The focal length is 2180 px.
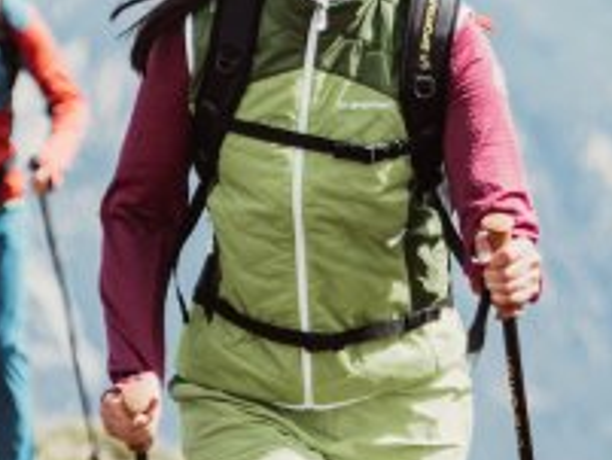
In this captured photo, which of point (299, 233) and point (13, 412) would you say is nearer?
point (299, 233)

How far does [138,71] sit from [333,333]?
782 millimetres

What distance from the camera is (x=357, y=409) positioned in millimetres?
5245

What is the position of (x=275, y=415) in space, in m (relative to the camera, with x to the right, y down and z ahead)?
(-0.07, 0.44, 5.19)

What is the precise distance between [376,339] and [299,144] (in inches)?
20.5

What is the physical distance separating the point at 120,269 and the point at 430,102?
84 centimetres

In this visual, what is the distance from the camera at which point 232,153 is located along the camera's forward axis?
5.08 m

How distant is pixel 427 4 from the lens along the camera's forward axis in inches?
206

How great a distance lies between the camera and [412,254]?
5245 mm

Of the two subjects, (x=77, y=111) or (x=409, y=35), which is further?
(x=77, y=111)

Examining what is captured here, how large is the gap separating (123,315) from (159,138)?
43cm

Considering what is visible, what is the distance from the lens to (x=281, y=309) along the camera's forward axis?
517 centimetres

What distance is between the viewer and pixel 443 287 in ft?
17.4

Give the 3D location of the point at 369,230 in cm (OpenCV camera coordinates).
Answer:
(15, 0, 513)

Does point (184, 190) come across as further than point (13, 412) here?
No

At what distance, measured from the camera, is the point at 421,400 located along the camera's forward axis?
17.4ft

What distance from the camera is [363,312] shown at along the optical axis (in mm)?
5198

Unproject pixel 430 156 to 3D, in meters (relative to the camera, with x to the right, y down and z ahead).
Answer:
(0.30, -0.17, 5.18)

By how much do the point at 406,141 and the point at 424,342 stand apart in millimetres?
505

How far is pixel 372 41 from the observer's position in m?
5.17

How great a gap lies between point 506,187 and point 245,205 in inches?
24.1
